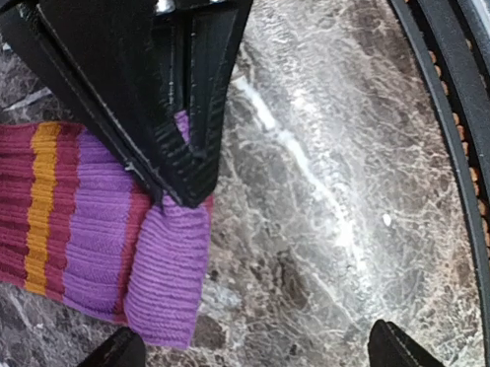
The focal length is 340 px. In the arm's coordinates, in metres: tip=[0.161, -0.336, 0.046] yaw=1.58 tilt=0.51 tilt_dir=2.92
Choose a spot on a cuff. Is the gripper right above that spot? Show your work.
Cuff: pixel (172, 262)
Going straight down, the gripper lands at: (247, 310)
Gap right in the picture ≈ -0.026 m
Gap up in the picture ≈ 0.024 m
Picture right, in the arm's axes = (cos(yaw), sin(yaw)) = (cos(1.58), sin(1.58)) = (-0.009, 1.000)
Picture up, in the arm's axes = (-sin(yaw), cos(yaw)) = (-1.000, -0.009)
Move = gap right × picture right + gap up × picture up = -0.026 × (-0.009, 1.000) + 0.024 × (-1.000, -0.009) = (-0.024, -0.026) m
Target = tip + move = (0.161, -0.336) + (-0.024, -0.026) = (0.137, -0.362) m
Length of the move = √((-0.024)² + (-0.026)²) = 0.035 m
Lined up (within 0.02 m)? 0.035 ≥ 0.02, so no
